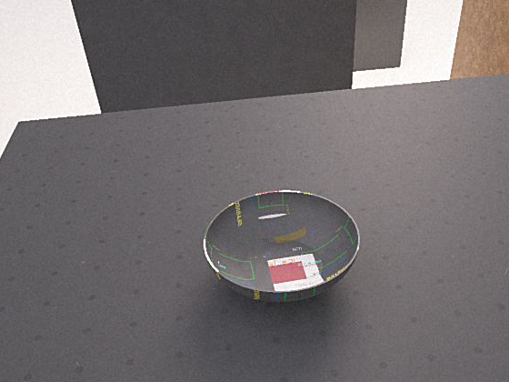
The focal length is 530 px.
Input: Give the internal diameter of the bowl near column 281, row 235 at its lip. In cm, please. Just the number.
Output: 11.9
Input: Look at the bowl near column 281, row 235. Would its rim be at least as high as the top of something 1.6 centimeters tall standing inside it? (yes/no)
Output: yes
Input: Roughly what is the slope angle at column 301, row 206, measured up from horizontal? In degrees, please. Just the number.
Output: 61
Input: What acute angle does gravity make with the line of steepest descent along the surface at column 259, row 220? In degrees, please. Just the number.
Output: 46
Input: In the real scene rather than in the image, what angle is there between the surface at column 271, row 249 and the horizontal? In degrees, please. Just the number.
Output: 0
